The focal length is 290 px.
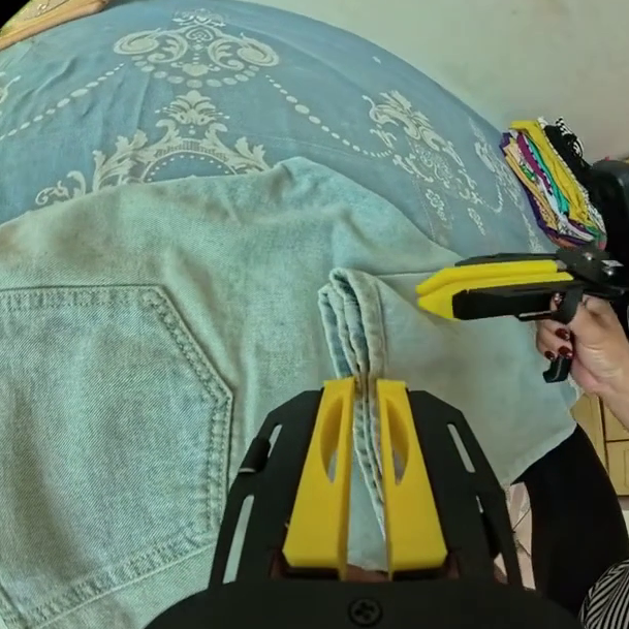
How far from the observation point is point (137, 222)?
19.8cm

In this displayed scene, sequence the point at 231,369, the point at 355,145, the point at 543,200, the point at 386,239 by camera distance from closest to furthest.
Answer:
the point at 231,369 < the point at 386,239 < the point at 355,145 < the point at 543,200

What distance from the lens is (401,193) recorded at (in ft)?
1.334

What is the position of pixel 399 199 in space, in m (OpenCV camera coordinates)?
(0.113, -0.169, 0.398)

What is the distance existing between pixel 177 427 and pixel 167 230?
14.1 cm

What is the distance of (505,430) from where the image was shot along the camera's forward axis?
0.958 feet

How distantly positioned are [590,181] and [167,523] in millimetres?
1204

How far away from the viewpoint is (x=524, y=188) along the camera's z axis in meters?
0.843

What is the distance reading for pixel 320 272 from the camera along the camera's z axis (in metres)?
0.263

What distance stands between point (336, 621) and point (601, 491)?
26.51 inches

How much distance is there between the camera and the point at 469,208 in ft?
1.680

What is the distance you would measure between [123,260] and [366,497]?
0.838 feet

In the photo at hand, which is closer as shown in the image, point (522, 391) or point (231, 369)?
point (231, 369)

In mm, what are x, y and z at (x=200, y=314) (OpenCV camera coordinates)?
(-81, -3, 204)

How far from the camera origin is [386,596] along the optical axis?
1.40 inches

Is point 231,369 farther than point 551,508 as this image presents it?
No

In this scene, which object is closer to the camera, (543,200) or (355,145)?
(355,145)

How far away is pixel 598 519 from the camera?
0.268m

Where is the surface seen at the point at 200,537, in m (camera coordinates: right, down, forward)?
(-0.078, 0.130, 0.138)

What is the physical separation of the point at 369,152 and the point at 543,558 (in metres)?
0.819

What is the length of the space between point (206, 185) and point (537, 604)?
0.957 ft

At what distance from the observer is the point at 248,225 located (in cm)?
24.0

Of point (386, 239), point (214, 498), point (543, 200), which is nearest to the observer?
point (214, 498)
